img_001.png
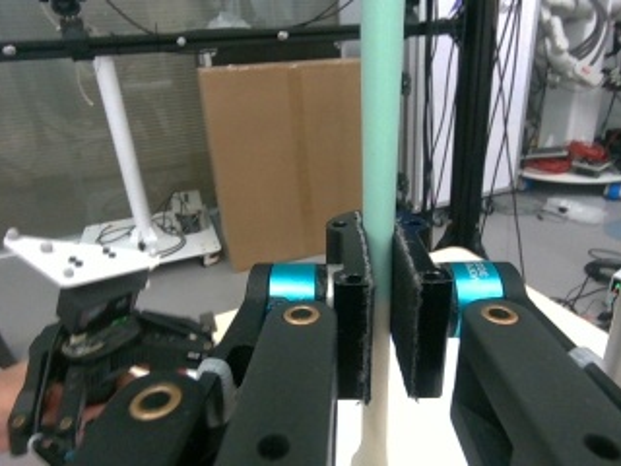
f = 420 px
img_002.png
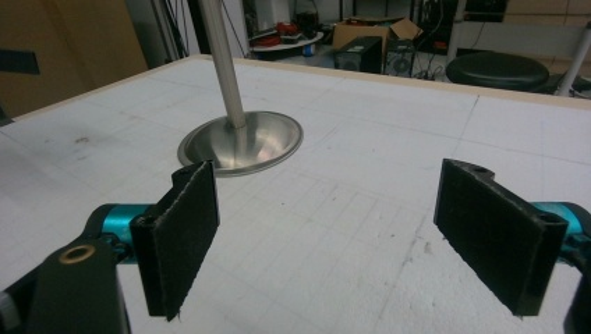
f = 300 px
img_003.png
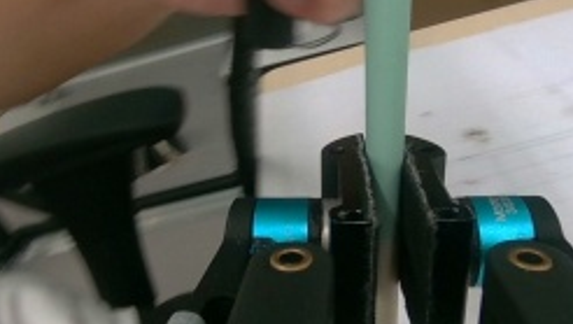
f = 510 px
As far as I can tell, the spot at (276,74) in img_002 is 1.8 feet from the camera.
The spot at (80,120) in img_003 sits 1.5 feet from the camera.
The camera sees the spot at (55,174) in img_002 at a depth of 1.1 feet.
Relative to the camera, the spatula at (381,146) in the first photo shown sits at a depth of 0.3 feet.
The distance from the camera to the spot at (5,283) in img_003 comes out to 1.3 feet.
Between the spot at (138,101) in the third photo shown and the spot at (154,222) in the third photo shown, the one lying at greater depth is the spot at (154,222) in the third photo shown.
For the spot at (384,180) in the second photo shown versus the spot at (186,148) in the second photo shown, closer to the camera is the spot at (384,180) in the second photo shown.
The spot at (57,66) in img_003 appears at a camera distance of 1.1 feet.
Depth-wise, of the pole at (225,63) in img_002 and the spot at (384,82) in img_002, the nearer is the pole at (225,63) in img_002.
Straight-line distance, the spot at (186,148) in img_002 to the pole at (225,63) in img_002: 0.4 feet.
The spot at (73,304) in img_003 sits 1.3 feet from the camera.
